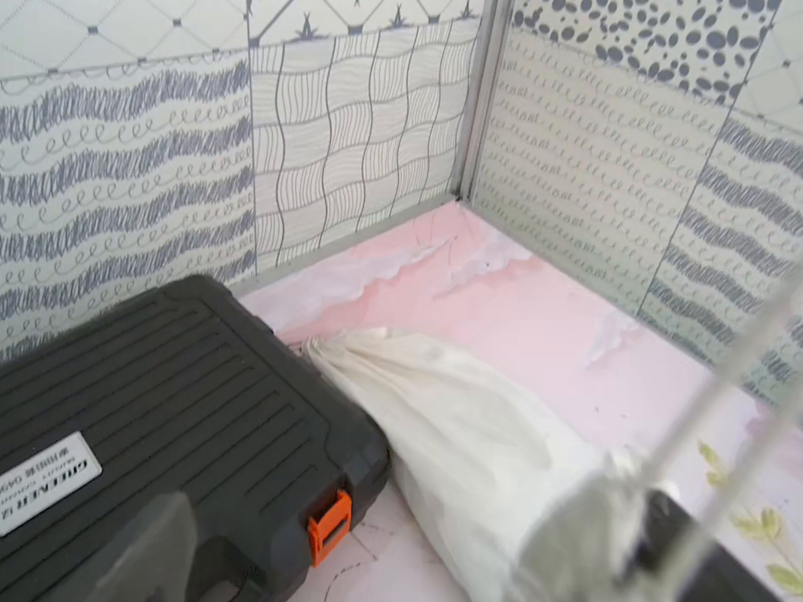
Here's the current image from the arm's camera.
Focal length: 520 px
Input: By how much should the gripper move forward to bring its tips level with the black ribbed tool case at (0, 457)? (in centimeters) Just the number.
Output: 18.8
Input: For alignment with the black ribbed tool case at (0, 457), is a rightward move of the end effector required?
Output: No.
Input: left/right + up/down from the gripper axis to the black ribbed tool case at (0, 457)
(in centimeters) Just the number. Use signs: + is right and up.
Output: -28.0, -20.3
